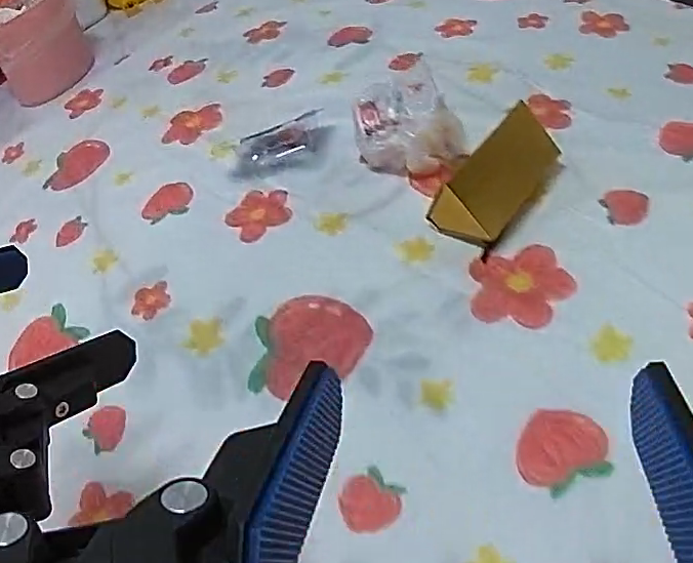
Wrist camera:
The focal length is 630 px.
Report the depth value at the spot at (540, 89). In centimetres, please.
50.4 centimetres.
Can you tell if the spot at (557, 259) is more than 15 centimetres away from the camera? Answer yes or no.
Yes.
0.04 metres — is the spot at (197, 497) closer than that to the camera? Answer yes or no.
No.
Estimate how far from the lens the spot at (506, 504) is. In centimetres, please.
29.5 centimetres.
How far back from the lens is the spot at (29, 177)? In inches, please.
24.7 inches.
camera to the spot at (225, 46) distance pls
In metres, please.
0.703 metres.
